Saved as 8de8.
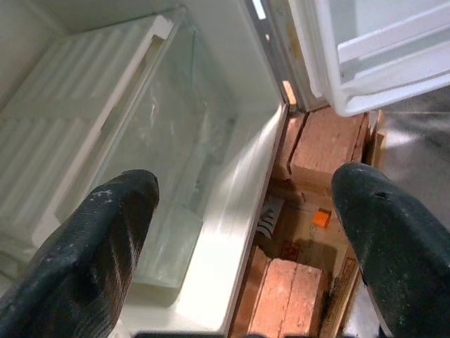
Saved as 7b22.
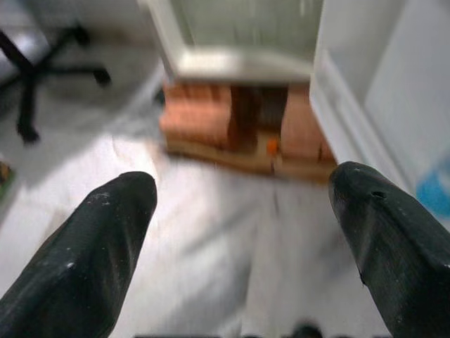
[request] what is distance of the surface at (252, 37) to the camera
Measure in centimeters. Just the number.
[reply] 73.0
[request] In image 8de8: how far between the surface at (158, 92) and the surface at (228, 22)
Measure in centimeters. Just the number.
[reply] 13.6
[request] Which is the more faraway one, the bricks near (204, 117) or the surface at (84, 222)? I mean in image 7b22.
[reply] bricks near (204, 117)
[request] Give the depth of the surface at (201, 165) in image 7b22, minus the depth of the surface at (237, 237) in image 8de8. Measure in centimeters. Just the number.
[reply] 44.1
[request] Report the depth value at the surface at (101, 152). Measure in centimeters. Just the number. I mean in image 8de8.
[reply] 33.2
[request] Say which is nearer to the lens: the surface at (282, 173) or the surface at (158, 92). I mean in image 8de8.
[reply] surface at (158, 92)
